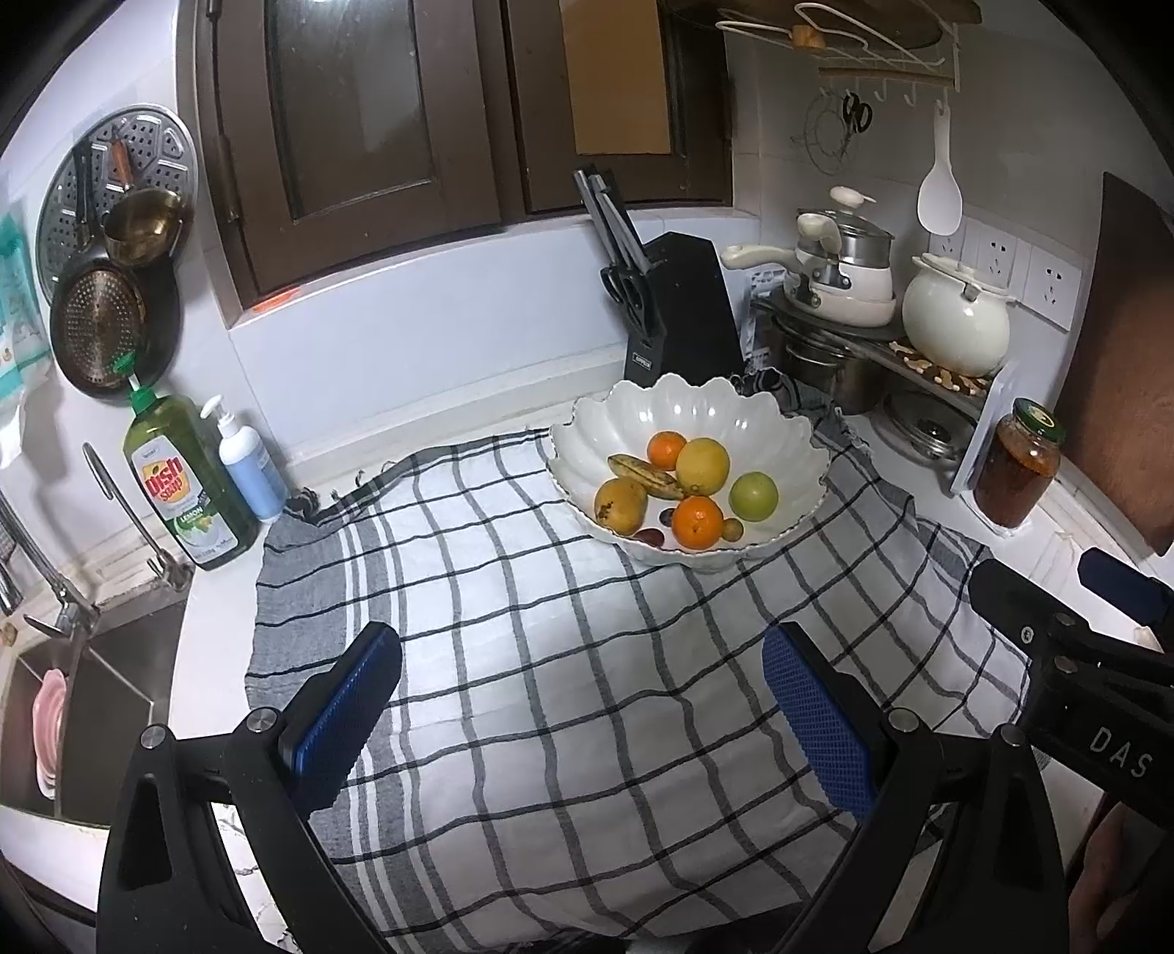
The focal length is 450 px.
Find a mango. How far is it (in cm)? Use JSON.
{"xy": [621, 505], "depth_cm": 40.7}
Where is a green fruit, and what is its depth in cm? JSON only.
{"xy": [754, 496], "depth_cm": 41.0}
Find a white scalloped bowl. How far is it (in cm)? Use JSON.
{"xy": [793, 434], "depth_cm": 45.7}
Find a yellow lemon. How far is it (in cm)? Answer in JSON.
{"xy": [703, 464], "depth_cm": 43.6}
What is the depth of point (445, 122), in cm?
37.6
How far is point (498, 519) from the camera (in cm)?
47.5
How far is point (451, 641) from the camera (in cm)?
36.8
